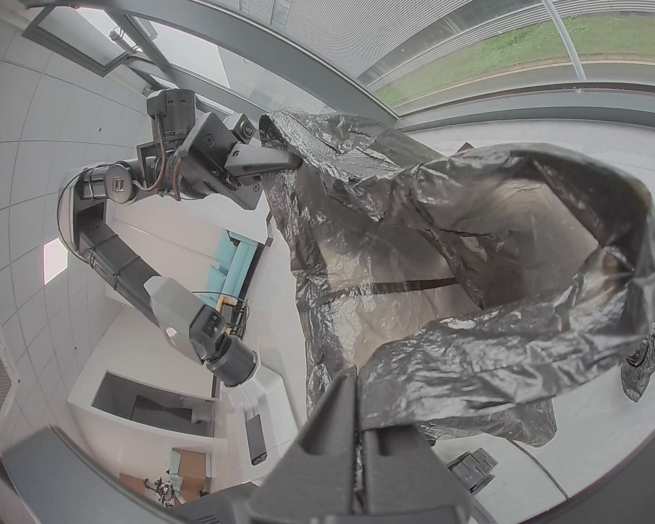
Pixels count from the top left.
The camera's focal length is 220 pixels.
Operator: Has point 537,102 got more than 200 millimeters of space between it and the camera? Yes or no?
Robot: yes
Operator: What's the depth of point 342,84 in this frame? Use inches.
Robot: approx. 34.6 inches
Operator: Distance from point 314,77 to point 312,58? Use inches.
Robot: approx. 3.7 inches
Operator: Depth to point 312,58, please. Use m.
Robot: approx. 0.796 meters
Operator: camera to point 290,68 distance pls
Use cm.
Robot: approx. 81.0 centimeters
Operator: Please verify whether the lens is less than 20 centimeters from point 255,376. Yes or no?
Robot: no
